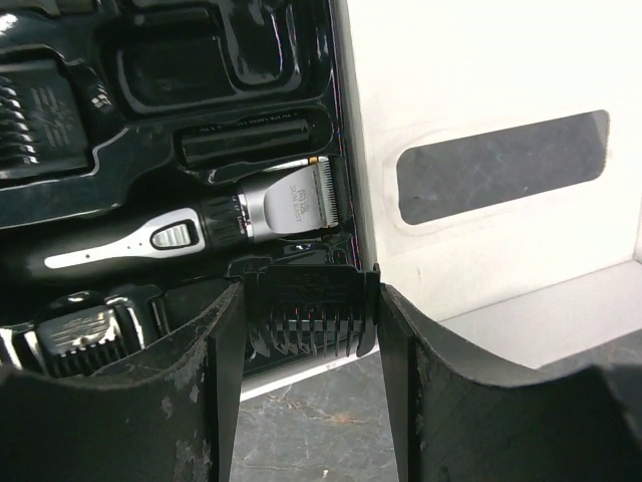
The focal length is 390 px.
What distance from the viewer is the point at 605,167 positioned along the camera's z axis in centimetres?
26.2

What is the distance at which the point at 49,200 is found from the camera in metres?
0.176

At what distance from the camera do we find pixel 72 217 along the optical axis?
0.182 m

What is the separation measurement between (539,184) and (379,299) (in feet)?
0.560

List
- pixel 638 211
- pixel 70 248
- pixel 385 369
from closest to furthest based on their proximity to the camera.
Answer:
pixel 385 369
pixel 70 248
pixel 638 211

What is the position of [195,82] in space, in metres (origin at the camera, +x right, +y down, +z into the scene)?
(-0.066, -0.085, 0.208)

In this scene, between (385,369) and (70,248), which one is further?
(70,248)

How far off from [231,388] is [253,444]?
23.0 cm

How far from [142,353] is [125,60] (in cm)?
16.2

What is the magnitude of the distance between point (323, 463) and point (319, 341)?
9.93 inches

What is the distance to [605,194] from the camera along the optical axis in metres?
0.269

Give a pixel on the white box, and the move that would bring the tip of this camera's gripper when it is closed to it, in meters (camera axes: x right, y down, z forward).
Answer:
(482, 90), offset (0.094, -0.106, 0.071)

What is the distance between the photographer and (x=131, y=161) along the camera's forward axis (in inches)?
7.25

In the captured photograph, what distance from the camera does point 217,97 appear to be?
0.213 metres

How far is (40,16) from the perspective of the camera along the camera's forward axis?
15.8 cm

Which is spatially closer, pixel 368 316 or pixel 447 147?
pixel 368 316

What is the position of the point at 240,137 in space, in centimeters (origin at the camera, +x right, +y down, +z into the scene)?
(-4.0, -5.3, 19.8)

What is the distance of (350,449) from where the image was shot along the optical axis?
1.147 feet

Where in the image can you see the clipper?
(201,226)
